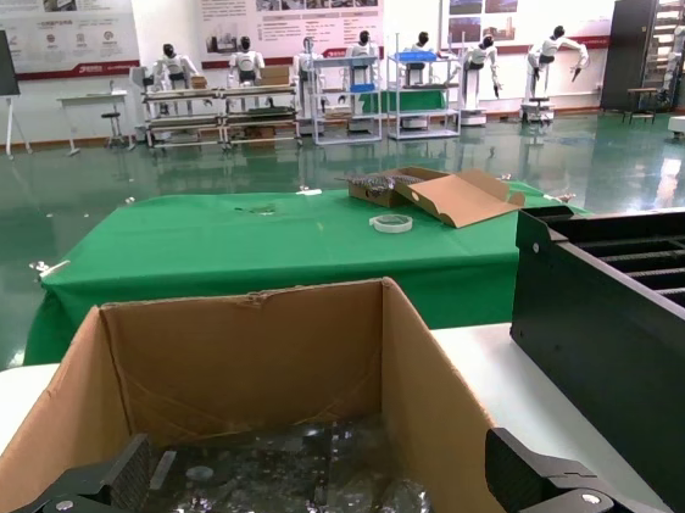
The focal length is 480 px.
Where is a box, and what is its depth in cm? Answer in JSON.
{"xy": [178, 371], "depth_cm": 41.0}
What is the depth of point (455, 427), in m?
0.279
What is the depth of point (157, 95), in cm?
621.0
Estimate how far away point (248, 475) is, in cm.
39.1
